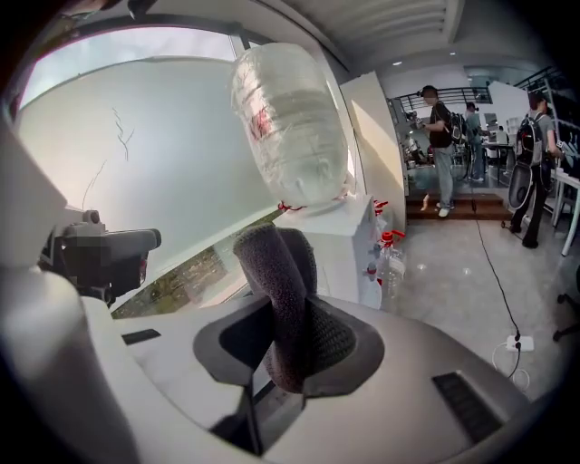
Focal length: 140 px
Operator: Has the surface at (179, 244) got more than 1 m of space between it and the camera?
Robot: No.
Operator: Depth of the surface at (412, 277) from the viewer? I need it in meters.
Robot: 0.935 m.
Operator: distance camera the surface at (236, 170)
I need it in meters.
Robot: 0.778 m.
